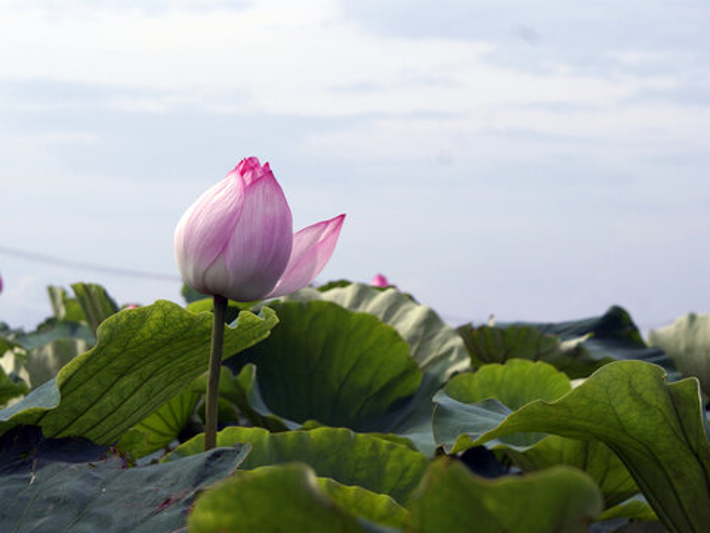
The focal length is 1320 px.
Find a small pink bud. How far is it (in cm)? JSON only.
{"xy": [249, 239], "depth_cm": 127.1}
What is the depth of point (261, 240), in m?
1.27
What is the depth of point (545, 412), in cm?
129.2
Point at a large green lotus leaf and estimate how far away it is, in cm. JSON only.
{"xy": [327, 456], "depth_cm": 138.3}
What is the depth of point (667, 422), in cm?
128.4
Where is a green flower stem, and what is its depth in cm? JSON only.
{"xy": [215, 372], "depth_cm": 125.8}
